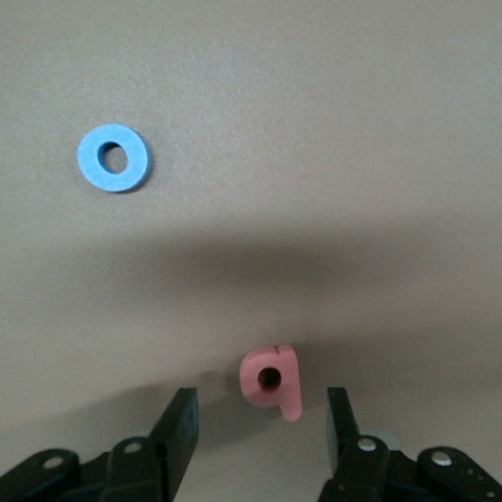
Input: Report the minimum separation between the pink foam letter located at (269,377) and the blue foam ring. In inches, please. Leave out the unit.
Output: 3.2
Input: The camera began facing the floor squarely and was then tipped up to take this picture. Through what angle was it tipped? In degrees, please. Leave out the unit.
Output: 9
